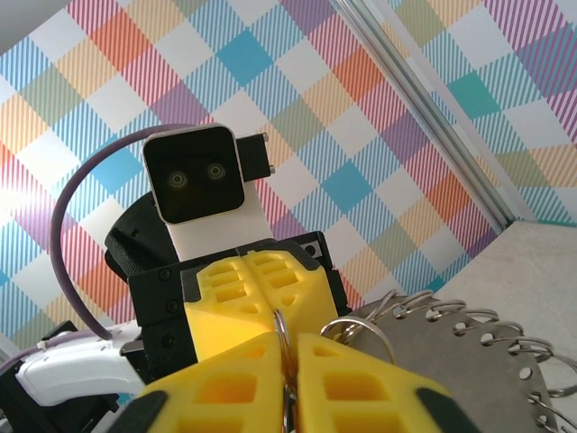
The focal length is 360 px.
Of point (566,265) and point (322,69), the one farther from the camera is point (322,69).
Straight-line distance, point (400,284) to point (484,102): 0.419 m.
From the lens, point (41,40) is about 0.682 m away.
